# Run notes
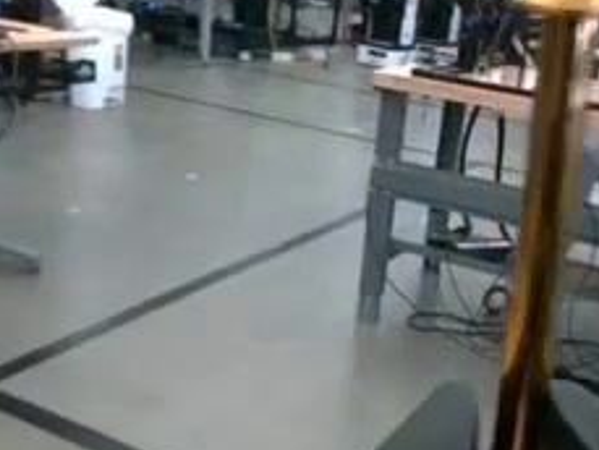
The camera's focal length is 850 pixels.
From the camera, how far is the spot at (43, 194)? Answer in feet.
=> 12.2
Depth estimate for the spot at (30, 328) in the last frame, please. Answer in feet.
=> 8.5
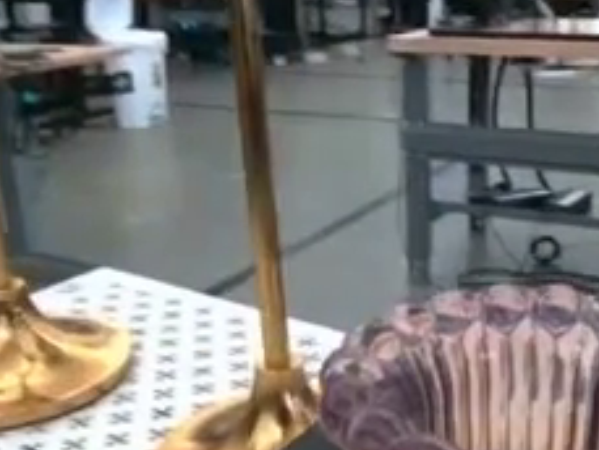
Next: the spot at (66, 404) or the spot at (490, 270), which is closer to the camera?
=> spot at (66, 404)
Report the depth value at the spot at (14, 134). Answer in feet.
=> 10.2
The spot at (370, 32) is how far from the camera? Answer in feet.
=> 20.0
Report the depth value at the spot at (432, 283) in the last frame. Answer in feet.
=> 9.3
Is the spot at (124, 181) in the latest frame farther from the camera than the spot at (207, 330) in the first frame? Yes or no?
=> Yes
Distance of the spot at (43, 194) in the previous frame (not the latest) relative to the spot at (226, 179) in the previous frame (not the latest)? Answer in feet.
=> 2.7
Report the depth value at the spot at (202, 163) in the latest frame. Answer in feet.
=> 14.7
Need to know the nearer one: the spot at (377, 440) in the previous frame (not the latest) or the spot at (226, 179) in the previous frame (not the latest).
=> spot at (377, 440) in the previous frame (not the latest)
